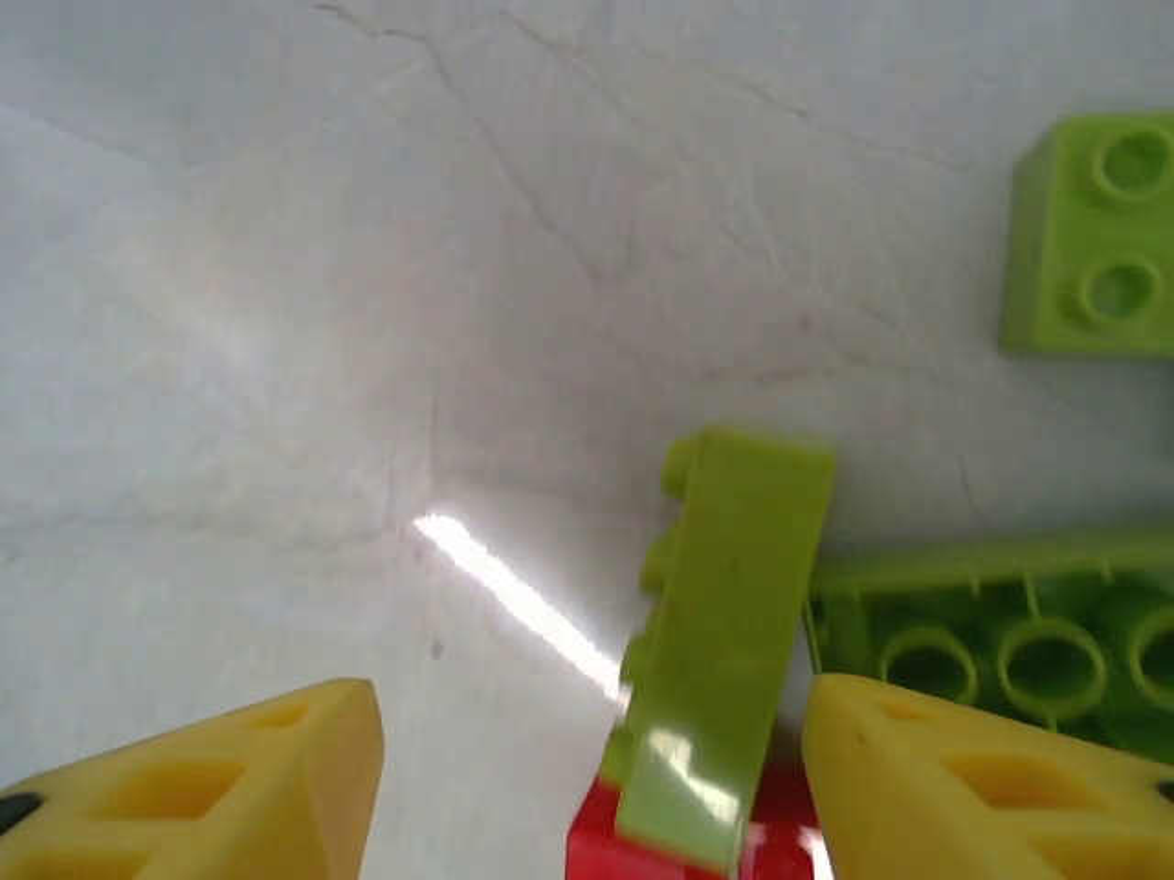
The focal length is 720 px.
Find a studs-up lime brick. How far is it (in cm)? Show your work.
Pixel: (1096, 230)
Opposite edges: (1086, 114), (1086, 354)
Span in the image = 354 − 114 = 240 px
Real span ≈ 3.2 cm
Distance = focal length × real span ÷ span in the image = 720 × 3.2 ÷ 240 = 9.6 cm
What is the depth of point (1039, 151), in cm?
10.5
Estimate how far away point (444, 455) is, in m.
0.148
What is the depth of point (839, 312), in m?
0.124
